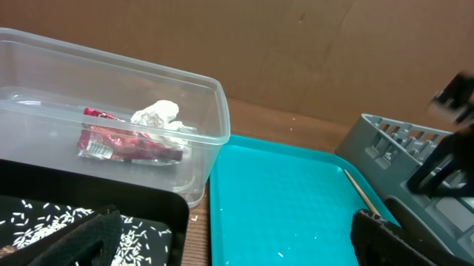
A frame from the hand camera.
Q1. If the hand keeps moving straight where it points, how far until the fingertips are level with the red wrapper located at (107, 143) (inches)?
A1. 5.3 in.

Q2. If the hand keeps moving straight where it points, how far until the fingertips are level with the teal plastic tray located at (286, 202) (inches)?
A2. 8.2 in.

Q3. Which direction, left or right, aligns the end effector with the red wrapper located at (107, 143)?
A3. Left.

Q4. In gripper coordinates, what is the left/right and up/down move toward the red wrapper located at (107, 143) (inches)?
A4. Left: 5.0 in, down: 1.6 in.

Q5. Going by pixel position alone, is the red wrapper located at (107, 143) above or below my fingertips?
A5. Above.

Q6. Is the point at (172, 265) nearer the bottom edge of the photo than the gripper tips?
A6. Yes.

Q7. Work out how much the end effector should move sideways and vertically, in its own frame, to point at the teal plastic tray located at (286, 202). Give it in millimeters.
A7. Right: 74 mm, down: 179 mm.

